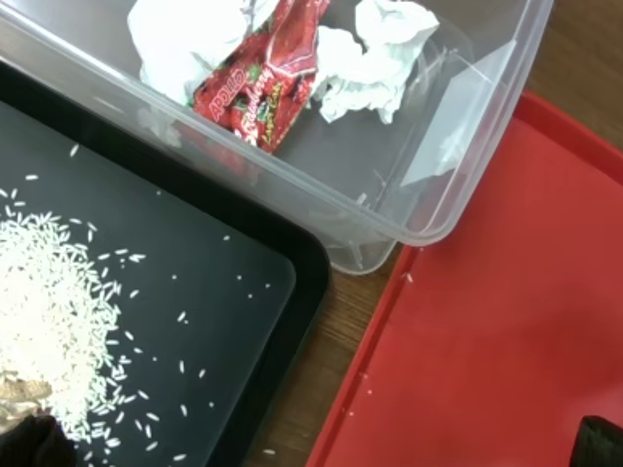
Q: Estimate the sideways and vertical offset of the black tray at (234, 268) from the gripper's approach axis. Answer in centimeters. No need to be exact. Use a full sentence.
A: To line the gripper up with the black tray at (234, 268) in its own frame, it should move 5 centimeters left and 7 centimeters down.
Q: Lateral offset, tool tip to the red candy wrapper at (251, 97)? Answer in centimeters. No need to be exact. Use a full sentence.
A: In the left-right direction, the red candy wrapper at (251, 97) is displaced from the claw by 4 centimeters left.
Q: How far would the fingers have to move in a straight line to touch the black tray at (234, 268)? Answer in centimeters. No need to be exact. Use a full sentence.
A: The black tray at (234, 268) sits 22 centimeters from the gripper's fingertips.
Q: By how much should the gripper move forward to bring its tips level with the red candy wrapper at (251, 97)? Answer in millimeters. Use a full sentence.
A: The approach-axis offset between the TCP and the red candy wrapper at (251, 97) is 237 millimeters.
